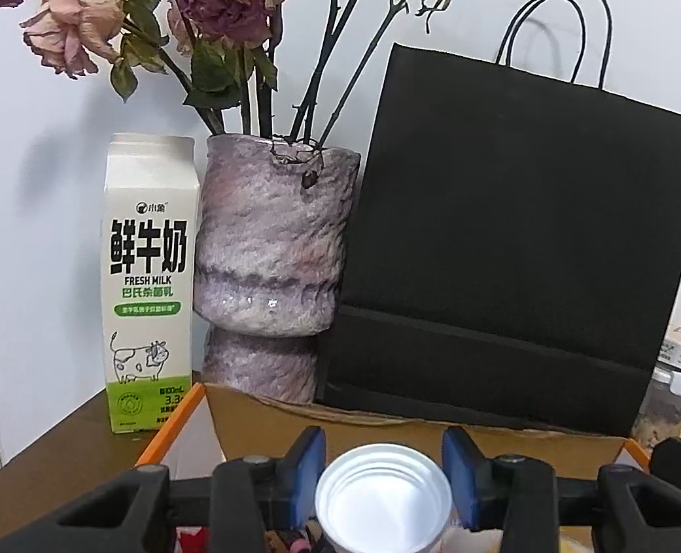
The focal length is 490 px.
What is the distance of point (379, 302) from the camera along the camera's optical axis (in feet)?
1.179

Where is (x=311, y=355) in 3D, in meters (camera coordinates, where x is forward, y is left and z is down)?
(0.398, 0.024, 0.065)

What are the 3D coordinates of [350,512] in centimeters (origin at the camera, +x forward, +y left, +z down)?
(11.6, -0.2, 6.1)

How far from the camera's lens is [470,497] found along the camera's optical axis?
98 millimetres

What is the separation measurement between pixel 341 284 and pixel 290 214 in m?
0.065

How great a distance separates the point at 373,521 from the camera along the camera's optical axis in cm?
11.4

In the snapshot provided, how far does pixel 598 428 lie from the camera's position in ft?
1.096

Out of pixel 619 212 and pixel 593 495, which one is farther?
pixel 619 212

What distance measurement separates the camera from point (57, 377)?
1.888 ft

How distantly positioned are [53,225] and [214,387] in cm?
37.1

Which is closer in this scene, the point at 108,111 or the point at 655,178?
the point at 655,178

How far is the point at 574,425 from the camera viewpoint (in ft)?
1.111

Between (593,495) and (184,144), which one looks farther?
(184,144)

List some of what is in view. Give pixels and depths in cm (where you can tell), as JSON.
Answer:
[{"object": "wooden counter", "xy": [42, 471], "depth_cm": 28.7}, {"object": "open cardboard box", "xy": [415, 438]}, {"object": "matte black paper bag", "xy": [519, 249], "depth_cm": 33.1}, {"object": "white ribbed plastic cup", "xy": [383, 507], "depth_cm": 11.6}]

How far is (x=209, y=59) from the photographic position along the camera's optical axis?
1.113 feet

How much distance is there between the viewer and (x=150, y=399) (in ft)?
1.189
